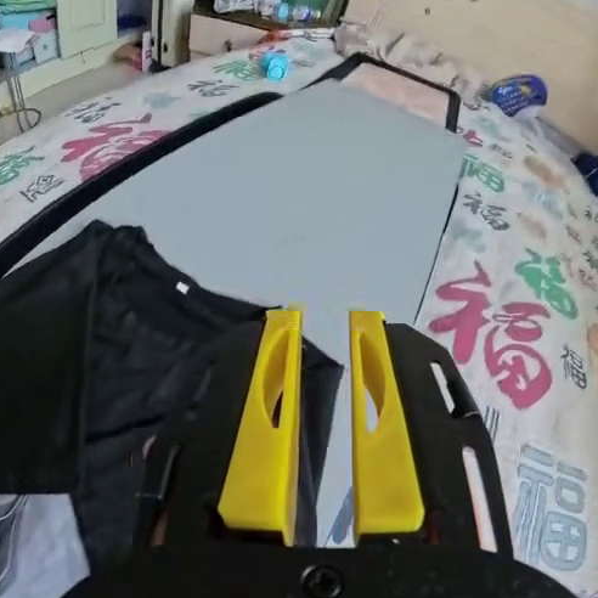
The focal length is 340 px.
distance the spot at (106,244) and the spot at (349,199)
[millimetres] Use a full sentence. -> Taking depth into account, the spot at (106,244) and the spot at (349,199) are 419 millimetres apart.
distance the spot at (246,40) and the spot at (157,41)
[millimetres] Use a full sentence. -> Taking depth into account, the spot at (246,40) and the spot at (157,41) are 907 millimetres apart.
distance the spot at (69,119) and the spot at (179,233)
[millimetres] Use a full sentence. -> Taking depth into account, the spot at (69,119) and the spot at (179,233) are 568 millimetres apart.
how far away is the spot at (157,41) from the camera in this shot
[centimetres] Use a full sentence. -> The range from the camera to the spot at (157,41) is 176.7 centimetres.
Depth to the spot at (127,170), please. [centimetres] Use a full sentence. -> The estimated depth of the spot at (127,170) from the camera is 58.1 centimetres.
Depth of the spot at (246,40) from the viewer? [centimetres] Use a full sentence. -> The z-distance from the camera to the spot at (246,40) is 134.1 centimetres.
